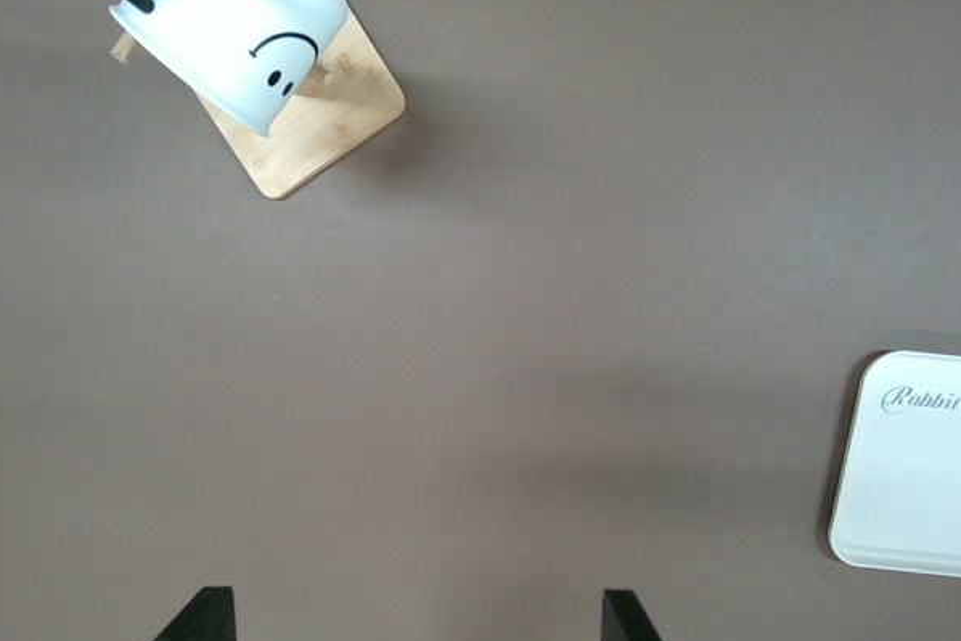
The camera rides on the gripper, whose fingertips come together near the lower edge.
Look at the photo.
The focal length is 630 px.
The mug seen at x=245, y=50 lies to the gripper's left.
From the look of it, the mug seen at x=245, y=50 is 32.2 centimetres from the camera.
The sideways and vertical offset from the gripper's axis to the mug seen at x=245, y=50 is 10.1 centimetres to the left and 22.3 centimetres up.
